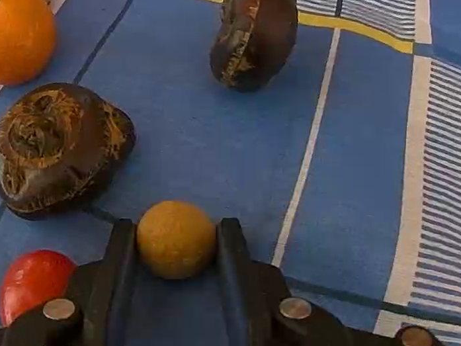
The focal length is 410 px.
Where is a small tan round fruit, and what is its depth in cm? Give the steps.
Position in the image: (174, 239)
Endpoints: (176, 200), (176, 280)
Apparent size = 280 - 200 = 80 px
Actual size ≈ 2.3 cm
Distance from the camera = focal length × actual size / apparent size = 410 × 2.3 / 80 = 11.8 cm
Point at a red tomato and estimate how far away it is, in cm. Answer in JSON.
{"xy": [35, 284], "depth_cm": 10.1}
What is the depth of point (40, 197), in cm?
11.8
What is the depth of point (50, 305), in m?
0.076
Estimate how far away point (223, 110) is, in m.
0.147
